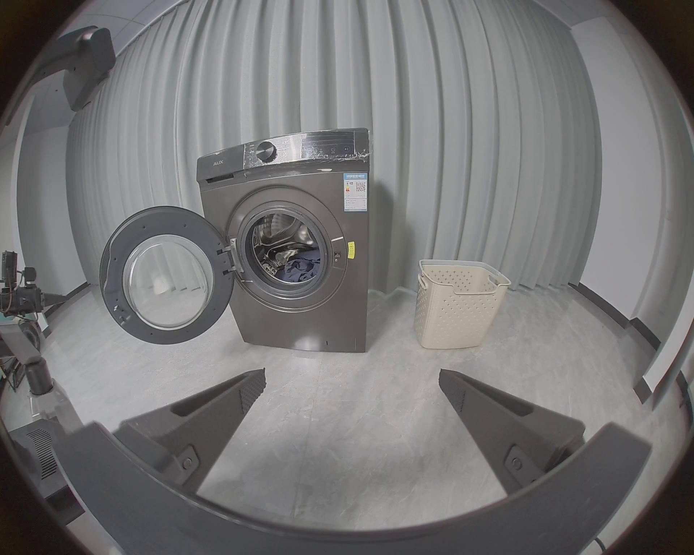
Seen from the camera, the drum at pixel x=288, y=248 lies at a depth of 35.8 inches.
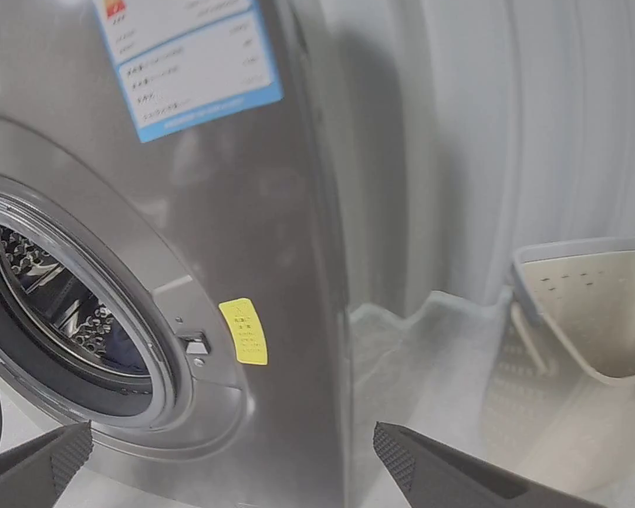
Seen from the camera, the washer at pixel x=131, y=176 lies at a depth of 5.2 inches.
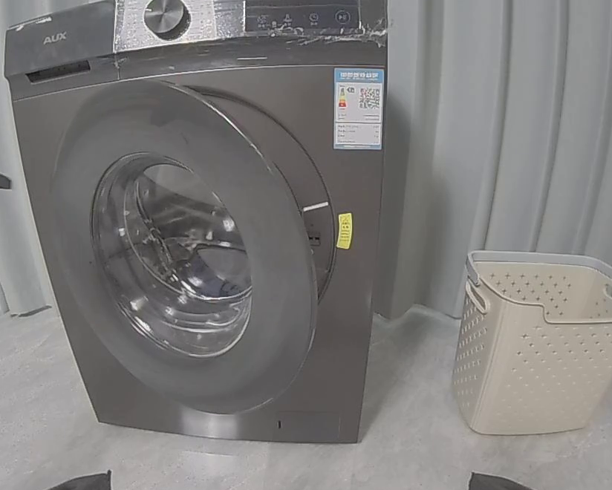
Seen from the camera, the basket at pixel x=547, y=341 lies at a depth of 26.5 inches.
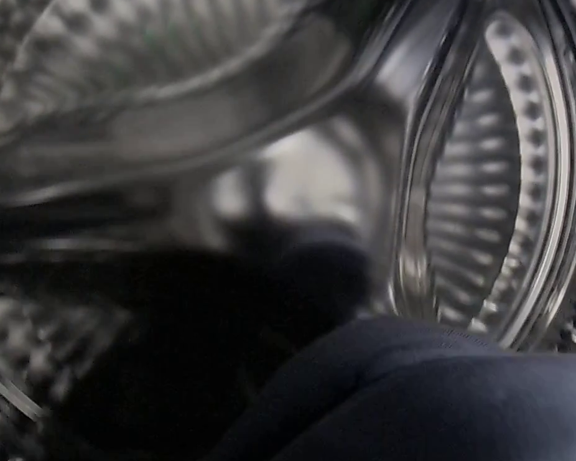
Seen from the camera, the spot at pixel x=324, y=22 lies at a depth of 5.6 inches.
